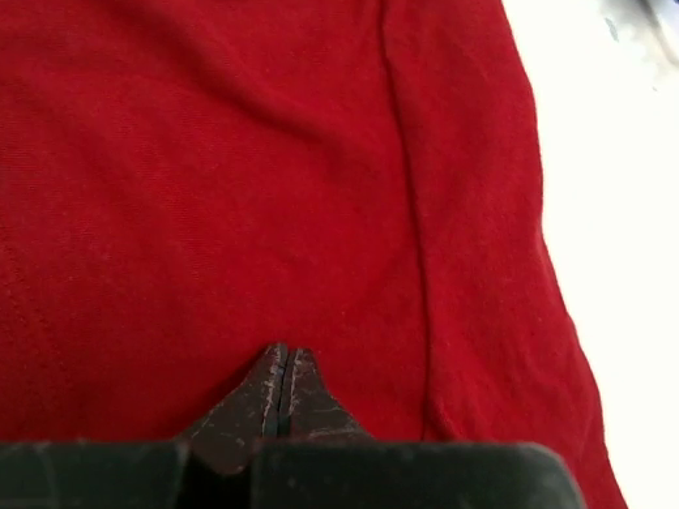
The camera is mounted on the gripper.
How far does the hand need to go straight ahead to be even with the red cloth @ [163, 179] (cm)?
3.4 centimetres

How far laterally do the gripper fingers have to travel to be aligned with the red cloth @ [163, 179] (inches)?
Left 1.4 inches

